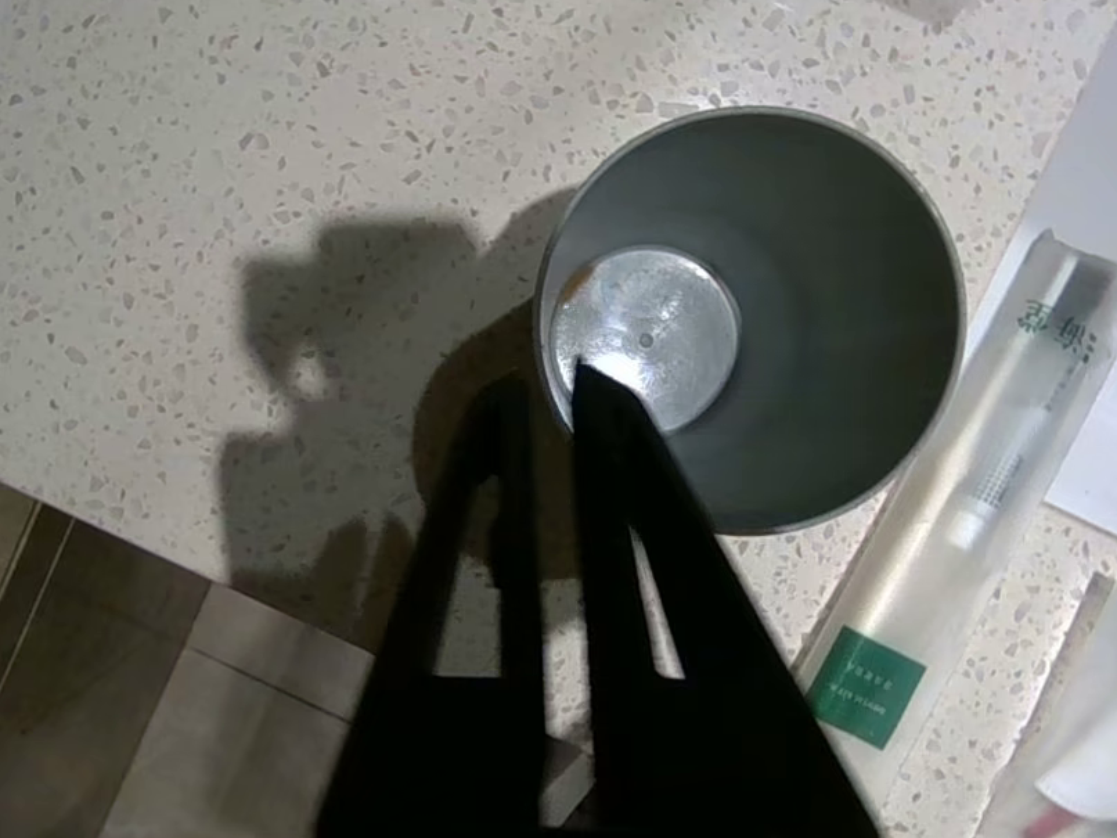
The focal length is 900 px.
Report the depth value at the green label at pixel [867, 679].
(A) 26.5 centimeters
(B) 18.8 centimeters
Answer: A
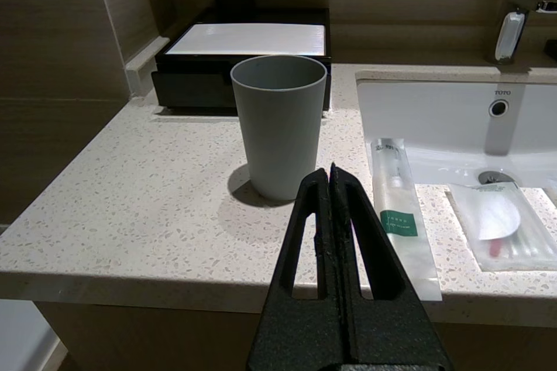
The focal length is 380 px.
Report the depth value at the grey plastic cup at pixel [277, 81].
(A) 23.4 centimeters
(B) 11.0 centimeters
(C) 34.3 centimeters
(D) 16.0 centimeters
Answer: C
